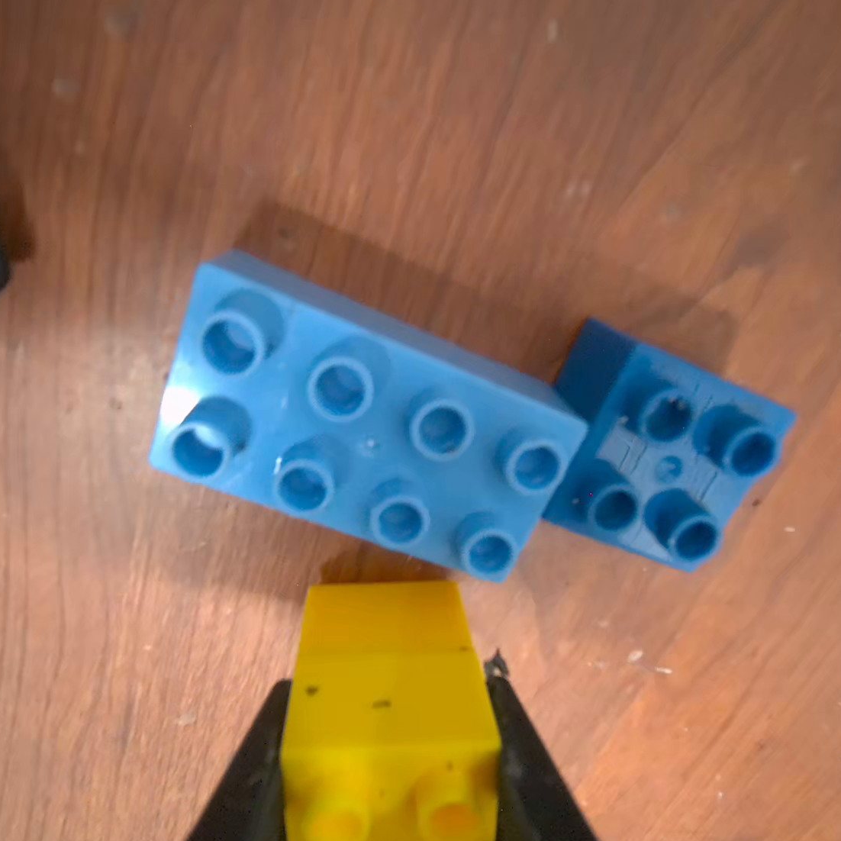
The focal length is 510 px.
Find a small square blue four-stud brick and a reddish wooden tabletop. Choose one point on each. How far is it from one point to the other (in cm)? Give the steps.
Small square blue four-stud brick: pixel (673, 446), depth ≈ 8.2 cm
Reddish wooden tabletop: pixel (800, 168), depth ≈ 9.0 cm
Difference across the image ≈ 5.2 cm
Depth difference = 9.0 - 8.2 = 0.8 cm
Total distance = sqrt(difference across the image^2 + depth difference^2) = sqrt(5.2^2 + 0.8^2) = 5.3 cm
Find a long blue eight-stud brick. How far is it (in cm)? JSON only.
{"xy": [363, 420], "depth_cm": 7.7}
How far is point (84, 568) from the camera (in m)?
0.108
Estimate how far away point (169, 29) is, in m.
0.077
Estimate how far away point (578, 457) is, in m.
0.084
